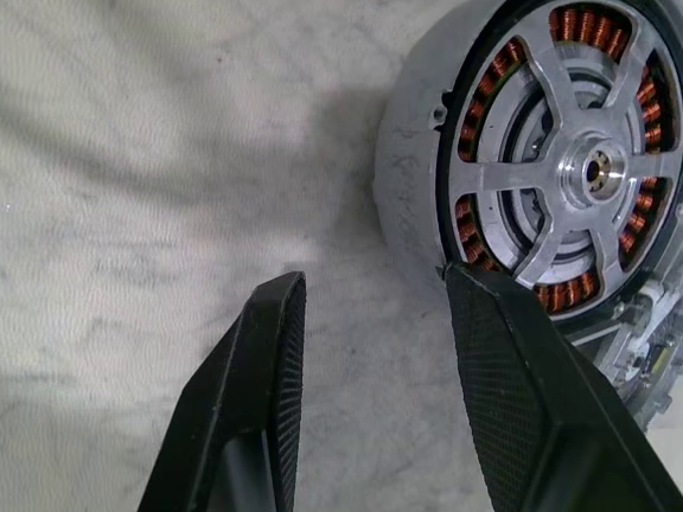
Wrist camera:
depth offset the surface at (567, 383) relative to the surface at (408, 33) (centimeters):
-7
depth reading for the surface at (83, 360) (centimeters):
11
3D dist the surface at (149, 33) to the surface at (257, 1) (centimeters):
3
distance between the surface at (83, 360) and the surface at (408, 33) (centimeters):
12
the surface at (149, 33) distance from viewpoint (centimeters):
11
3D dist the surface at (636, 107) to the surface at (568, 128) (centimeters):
3
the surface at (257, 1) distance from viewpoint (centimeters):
12
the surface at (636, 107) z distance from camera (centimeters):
13
